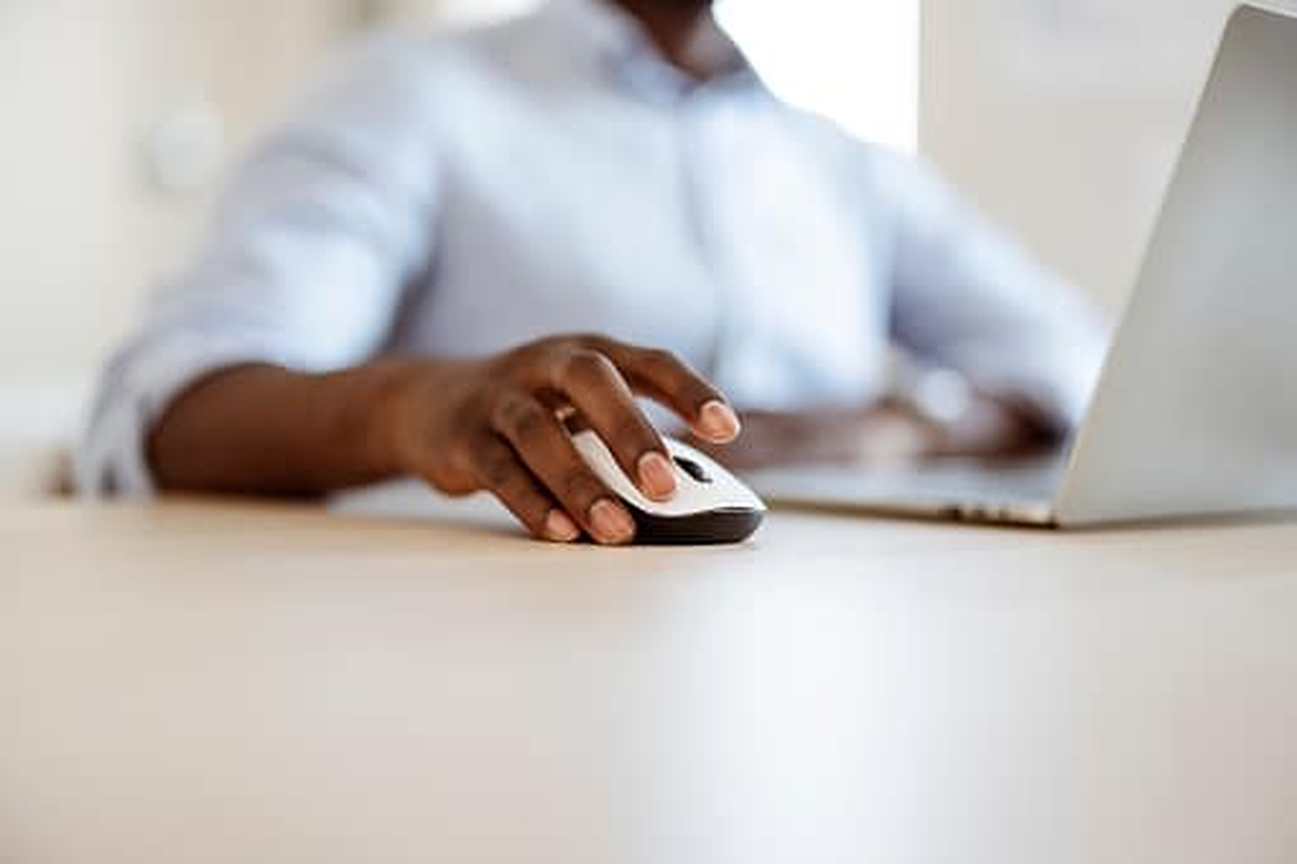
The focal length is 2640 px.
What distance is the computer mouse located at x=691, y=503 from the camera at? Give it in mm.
1122 mm
